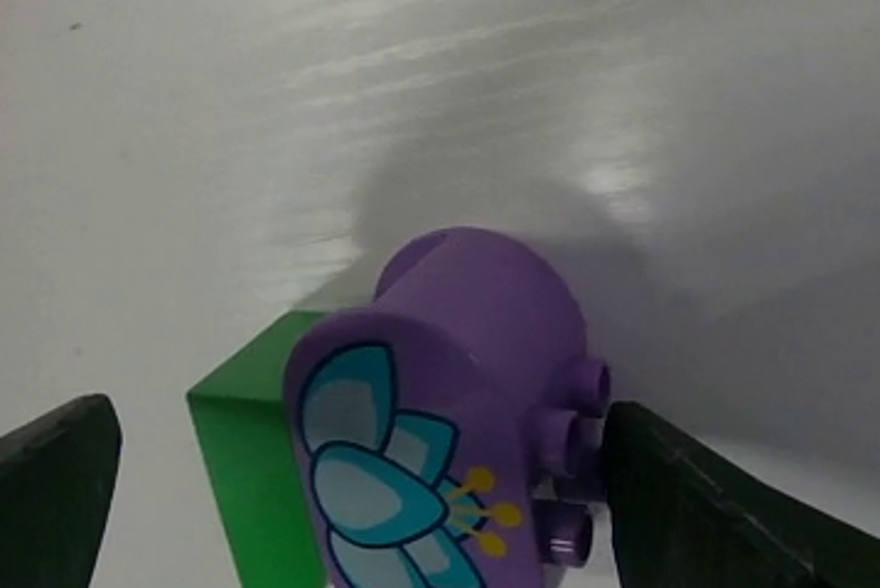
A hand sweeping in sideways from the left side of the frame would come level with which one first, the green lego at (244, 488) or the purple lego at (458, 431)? the green lego
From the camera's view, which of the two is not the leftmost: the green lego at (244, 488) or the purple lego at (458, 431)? the purple lego
